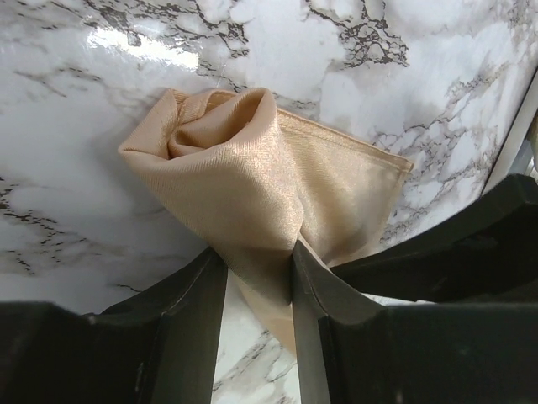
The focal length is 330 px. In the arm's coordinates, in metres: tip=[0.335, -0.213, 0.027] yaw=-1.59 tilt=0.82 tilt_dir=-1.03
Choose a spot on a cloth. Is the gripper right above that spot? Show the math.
Cloth: pixel (256, 177)
Going straight down, the gripper lands at: (257, 247)
Error right in the picture ≈ -0.014 m
Error up in the picture ≈ 0.044 m
Picture right, in the arm's axes = (cos(yaw), sin(yaw)) = (cos(-1.59), sin(-1.59)) = (-0.019, -1.000)
Picture up, in the arm's axes = (-sin(yaw), cos(yaw)) = (1.000, -0.019)
Move = error right × picture right + error up × picture up = -0.014 × (-0.019, -1.000) + 0.044 × (1.000, -0.019) = (0.044, 0.013) m
Goal = tip + move = (0.335, -0.213) + (0.044, 0.013) = (0.379, -0.200) m
Distance to move = √(0.044² + 0.013²) = 0.046 m
Lined up (within 0.02 m)? 0.046 ≥ 0.02, so no
